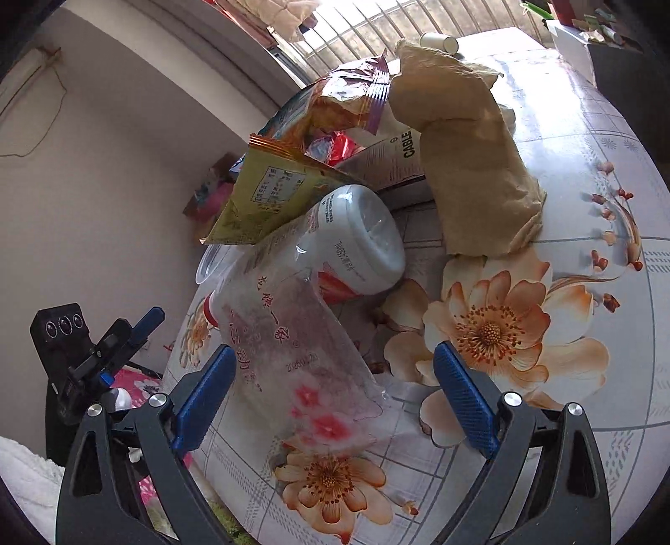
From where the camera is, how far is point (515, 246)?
0.114 meters

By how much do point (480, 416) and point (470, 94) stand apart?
0.164 meters

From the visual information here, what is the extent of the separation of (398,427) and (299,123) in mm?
196

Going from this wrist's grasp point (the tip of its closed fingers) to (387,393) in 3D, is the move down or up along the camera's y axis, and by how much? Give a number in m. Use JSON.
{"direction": "down", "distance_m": 0.027}

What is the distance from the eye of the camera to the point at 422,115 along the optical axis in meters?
0.140

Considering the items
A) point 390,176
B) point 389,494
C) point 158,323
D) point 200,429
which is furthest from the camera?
point 158,323

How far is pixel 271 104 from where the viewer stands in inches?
42.09

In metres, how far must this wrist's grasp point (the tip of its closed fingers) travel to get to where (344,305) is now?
0.053

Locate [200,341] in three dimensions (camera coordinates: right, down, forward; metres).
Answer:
(-0.174, 0.084, 0.301)

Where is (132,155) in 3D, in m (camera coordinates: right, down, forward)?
(-1.191, -0.724, 1.065)

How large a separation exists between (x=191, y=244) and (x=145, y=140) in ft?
2.486

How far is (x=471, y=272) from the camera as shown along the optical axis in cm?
13.0

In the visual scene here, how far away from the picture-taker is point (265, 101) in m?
1.045

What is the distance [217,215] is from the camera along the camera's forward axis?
1159mm

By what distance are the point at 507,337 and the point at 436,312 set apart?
1.71 inches

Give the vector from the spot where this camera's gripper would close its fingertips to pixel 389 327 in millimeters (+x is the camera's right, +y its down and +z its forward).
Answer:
(33, -7, 19)

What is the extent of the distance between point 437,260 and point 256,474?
0.661ft

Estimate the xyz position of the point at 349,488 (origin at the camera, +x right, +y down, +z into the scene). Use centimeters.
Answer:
(1.0, 11.7, 10.8)

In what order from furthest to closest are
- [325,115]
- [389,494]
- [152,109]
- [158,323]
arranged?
[152,109] > [158,323] > [325,115] > [389,494]

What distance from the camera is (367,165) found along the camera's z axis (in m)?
0.200

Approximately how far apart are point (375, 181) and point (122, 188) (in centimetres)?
158.8

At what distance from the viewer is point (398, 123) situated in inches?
6.87

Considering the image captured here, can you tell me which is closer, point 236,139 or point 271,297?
point 271,297

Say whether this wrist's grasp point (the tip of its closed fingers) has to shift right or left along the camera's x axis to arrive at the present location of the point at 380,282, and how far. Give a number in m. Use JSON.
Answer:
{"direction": "right", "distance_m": 0.024}

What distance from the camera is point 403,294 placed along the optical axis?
154mm

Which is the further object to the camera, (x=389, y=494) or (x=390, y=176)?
(x=390, y=176)

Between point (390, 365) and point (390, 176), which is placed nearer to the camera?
point (390, 365)
